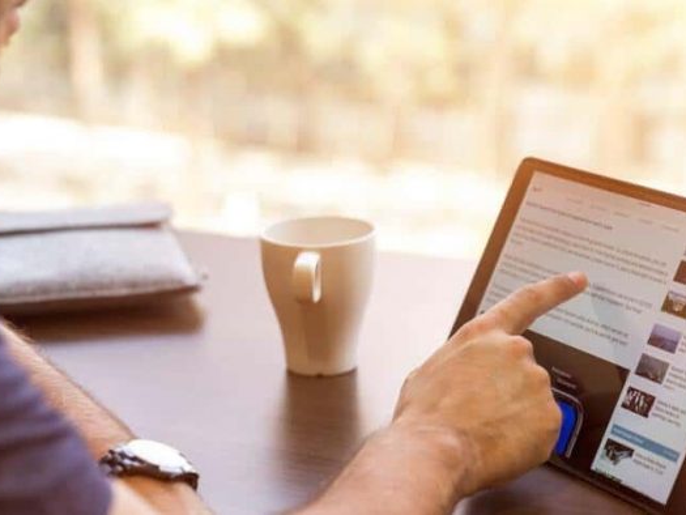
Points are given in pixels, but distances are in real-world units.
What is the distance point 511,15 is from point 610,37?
0.18m

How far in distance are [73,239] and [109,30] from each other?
144 cm

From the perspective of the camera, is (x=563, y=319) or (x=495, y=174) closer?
(x=563, y=319)

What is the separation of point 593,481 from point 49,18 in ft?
6.56

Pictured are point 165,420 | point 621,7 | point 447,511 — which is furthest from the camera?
point 621,7

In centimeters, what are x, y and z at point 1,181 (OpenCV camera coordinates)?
(-76, -17, 279)

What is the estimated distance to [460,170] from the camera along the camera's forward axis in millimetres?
2532

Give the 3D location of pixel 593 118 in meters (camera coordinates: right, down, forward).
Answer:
(0.46, -0.26, 2.37)

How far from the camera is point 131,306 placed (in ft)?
3.92

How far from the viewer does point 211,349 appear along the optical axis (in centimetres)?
111

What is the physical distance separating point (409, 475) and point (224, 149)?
1.92 m

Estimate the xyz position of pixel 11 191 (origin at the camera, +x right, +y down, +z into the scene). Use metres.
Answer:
(-0.74, -0.15, 2.78)

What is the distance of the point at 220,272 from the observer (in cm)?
128

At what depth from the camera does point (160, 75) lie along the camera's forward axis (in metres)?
2.63

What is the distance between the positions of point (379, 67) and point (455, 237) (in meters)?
0.37

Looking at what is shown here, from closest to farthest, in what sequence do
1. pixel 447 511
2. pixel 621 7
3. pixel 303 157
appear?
pixel 447 511 < pixel 621 7 < pixel 303 157

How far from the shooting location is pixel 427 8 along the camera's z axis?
2.36m

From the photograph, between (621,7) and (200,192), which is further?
(200,192)

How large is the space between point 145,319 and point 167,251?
8cm

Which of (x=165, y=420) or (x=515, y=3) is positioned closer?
(x=165, y=420)

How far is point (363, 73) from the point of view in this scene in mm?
2477

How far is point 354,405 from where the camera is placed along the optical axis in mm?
1005

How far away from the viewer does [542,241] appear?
948mm
